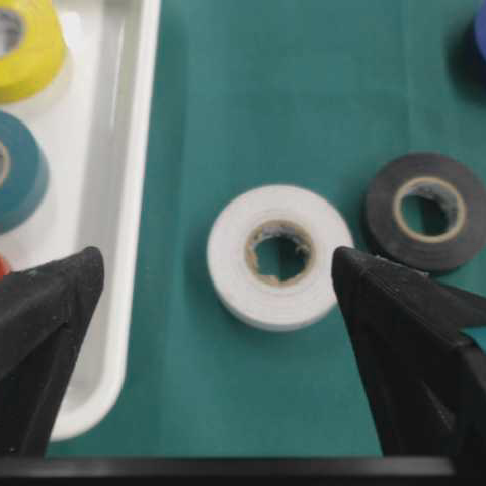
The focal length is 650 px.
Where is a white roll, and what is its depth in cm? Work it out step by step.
Pixel: (270, 212)
Opposite edges: (254, 326), (296, 188)
Size in the image = sqrt((296 - 254)**2 + (326 - 188)**2) = 144 px
True size ~ 7.7 cm
Distance = focal length * true size / size in the image = 650 * 7.7 / 144 = 34.8 cm
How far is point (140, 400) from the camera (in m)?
0.330
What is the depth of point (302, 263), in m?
0.347
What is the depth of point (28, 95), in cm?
38.4
